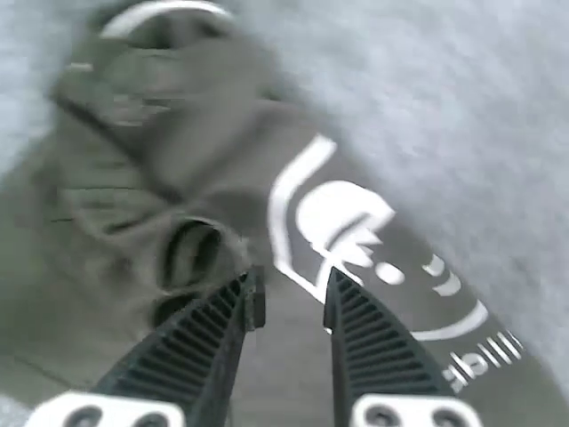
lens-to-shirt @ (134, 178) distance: 19 cm.
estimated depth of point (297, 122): 19 cm.
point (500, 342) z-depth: 23 cm.
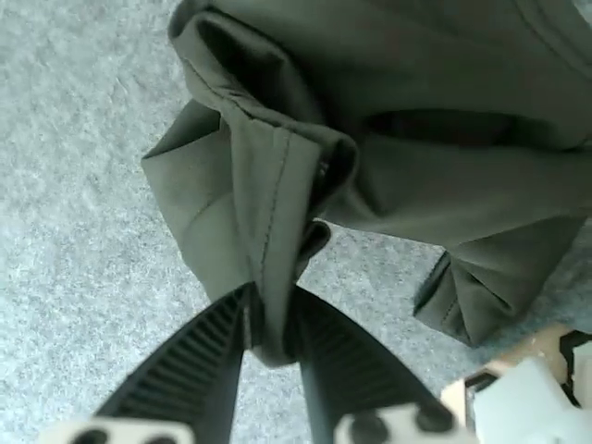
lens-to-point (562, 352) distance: 22 cm.
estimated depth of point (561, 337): 22 cm.
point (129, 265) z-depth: 27 cm.
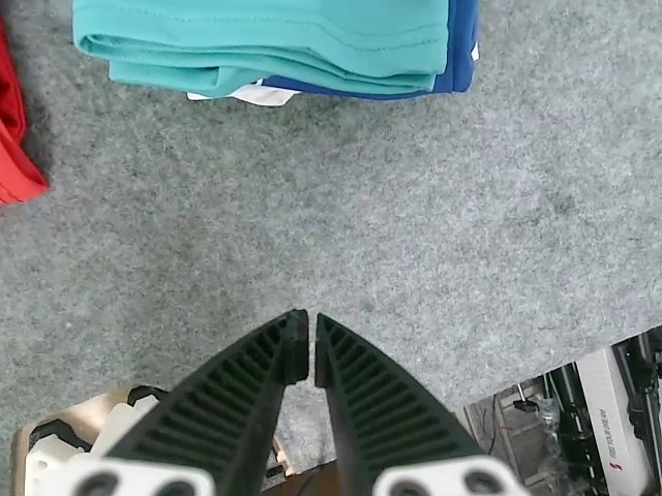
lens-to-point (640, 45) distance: 27 cm.
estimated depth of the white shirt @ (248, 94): 22 cm.
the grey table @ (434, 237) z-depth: 27 cm.
